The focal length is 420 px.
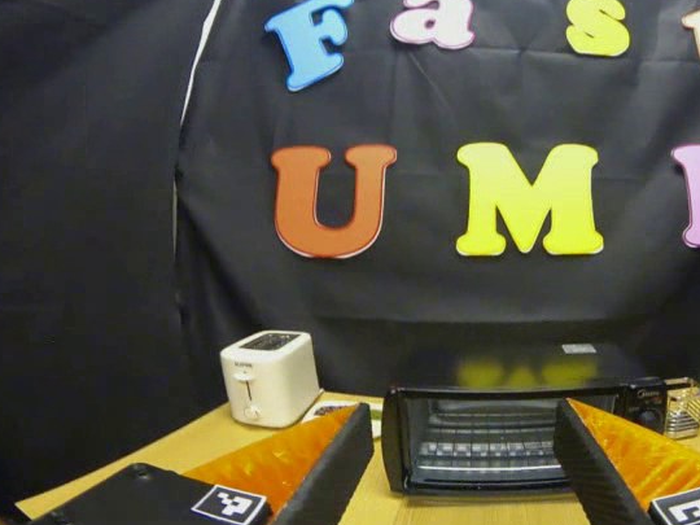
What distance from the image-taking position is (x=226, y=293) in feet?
3.27

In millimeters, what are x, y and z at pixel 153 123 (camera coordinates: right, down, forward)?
(-498, -348, 870)

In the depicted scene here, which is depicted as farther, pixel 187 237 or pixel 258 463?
pixel 187 237

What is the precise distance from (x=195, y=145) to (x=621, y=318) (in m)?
1.12

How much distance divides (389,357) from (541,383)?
51.7 centimetres

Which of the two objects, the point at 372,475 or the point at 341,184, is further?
the point at 341,184

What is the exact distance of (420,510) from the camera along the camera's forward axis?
427mm

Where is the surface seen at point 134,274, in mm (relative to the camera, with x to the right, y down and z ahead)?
(-499, 40, 852)

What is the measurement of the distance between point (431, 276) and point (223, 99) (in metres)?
0.75

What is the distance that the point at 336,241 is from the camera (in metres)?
0.94

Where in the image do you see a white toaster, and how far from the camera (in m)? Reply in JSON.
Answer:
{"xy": [270, 376], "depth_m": 0.645}

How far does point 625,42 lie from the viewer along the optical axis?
2.482 feet

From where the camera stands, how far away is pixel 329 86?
965 mm

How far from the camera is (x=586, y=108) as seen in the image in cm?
79.7

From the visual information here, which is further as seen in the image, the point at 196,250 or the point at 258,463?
the point at 196,250

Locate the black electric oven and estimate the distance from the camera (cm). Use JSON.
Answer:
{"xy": [506, 418], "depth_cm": 58.6}

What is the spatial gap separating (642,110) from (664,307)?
55.1 cm

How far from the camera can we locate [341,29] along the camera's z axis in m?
0.95

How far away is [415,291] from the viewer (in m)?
0.90
